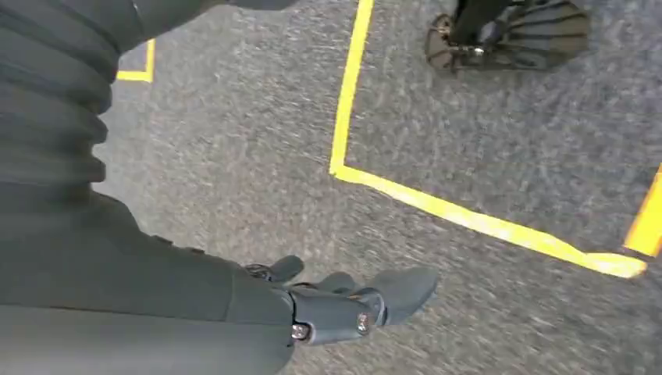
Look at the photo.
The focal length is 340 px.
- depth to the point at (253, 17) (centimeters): 68.7
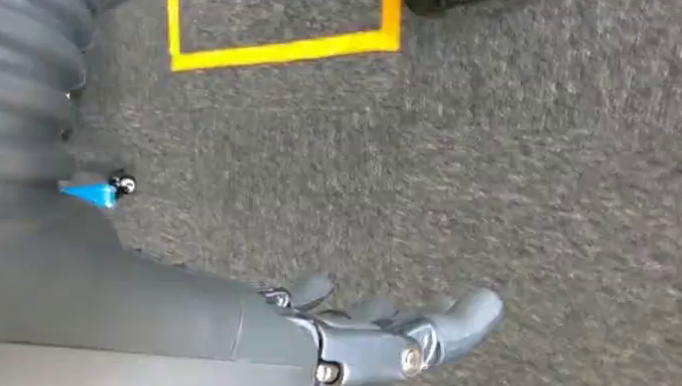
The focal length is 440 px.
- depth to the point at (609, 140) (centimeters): 38.6
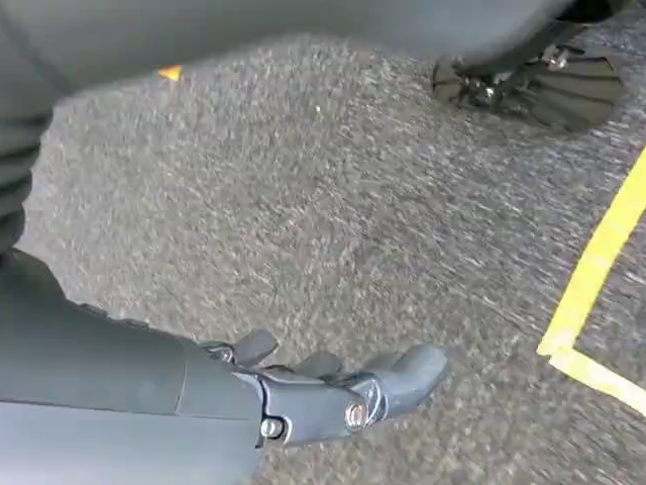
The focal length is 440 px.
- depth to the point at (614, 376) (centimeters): 37.3
